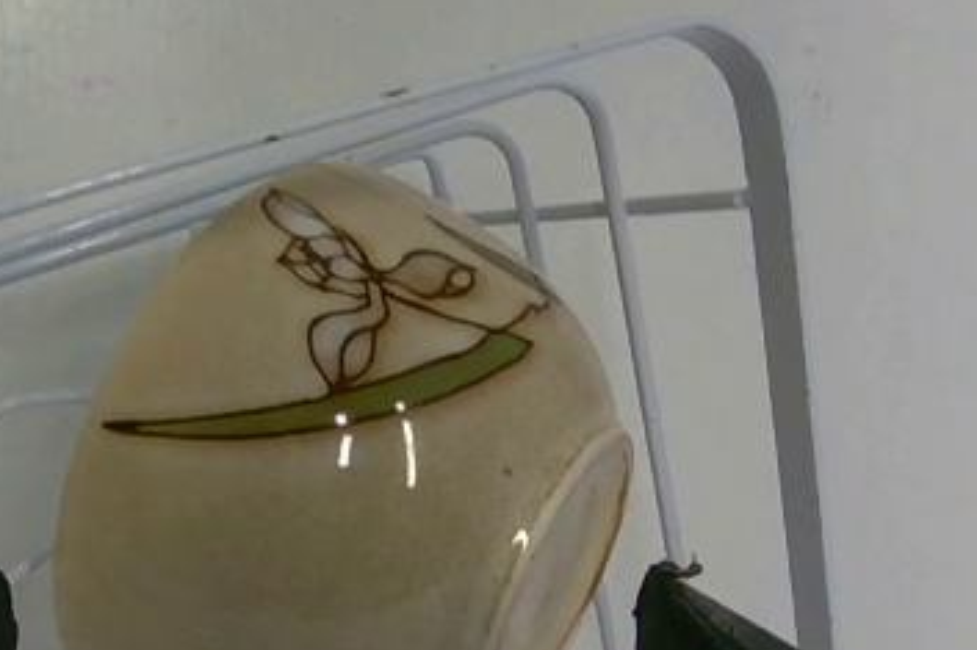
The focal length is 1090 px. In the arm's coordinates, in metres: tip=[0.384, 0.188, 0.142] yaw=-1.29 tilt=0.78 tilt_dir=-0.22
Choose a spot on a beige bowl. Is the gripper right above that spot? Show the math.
Beige bowl: pixel (344, 513)
Going straight down, the gripper lands at: (284, 577)
Error right in the image ≈ 0.008 m
Error up in the image ≈ 0.009 m
Image right, in the arm's axes = (cos(yaw), sin(yaw)) = (cos(-1.29), sin(-1.29)) = (0.277, -0.961)
Image up, in the arm's axes = (-sin(yaw), cos(yaw)) = (0.961, 0.277)
Move = error right × image right + error up × image up = 0.008 × (0.277, -0.961) + 0.009 × (0.961, 0.277) = (0.011, -0.005) m
Target = tip + move = (0.384, 0.188) + (0.011, -0.005) = (0.395, 0.183) m
Distance to move = √(0.011² + (-0.005)²) = 0.012 m
Lined up (within 0.02 m)? 0.012 < 0.02, so yes
